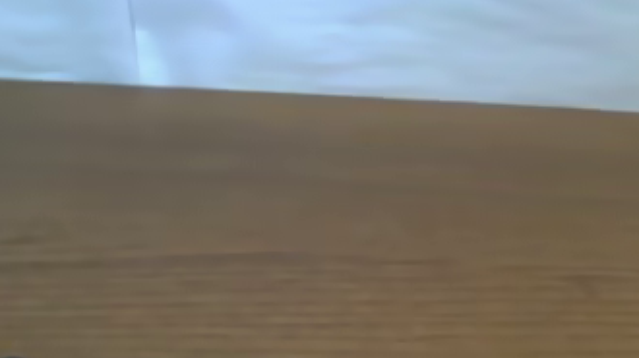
Input: Please report the distance between the lens and the point at (473,258).
Output: 415 millimeters
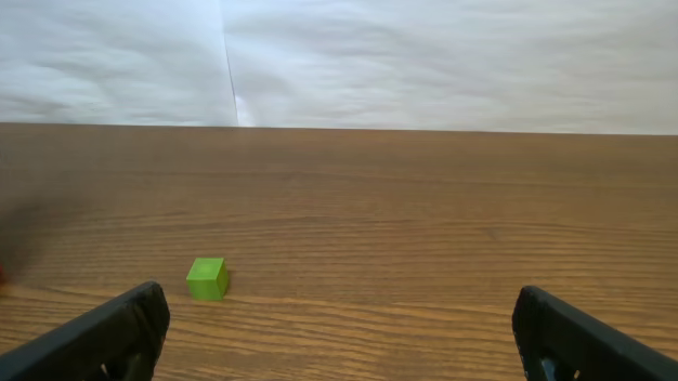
Input: Please report the distance between the lens and the point at (80,313).
Output: 303 millimeters
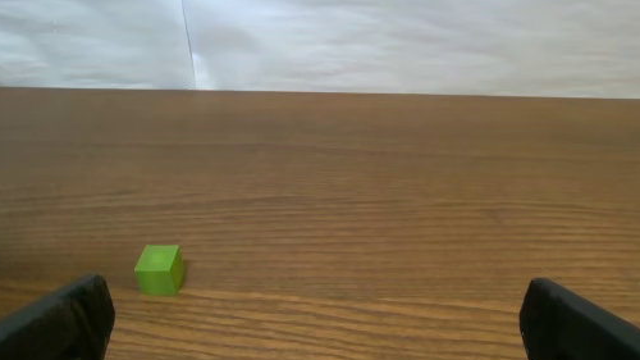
Input: Please report the distance between the lens and the point at (497,151).
Output: 490 millimeters
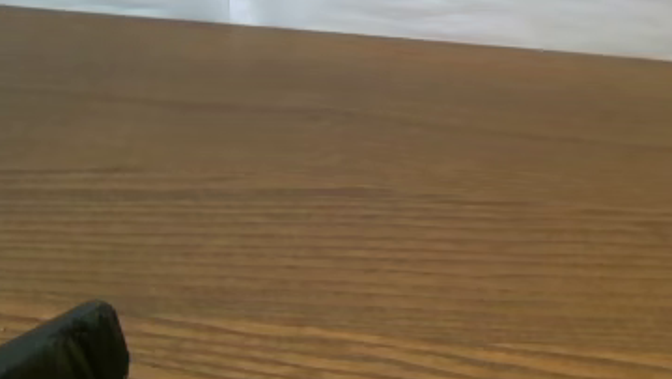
Input: Please report the distance between the lens and the point at (30,83).
Output: 545 millimeters
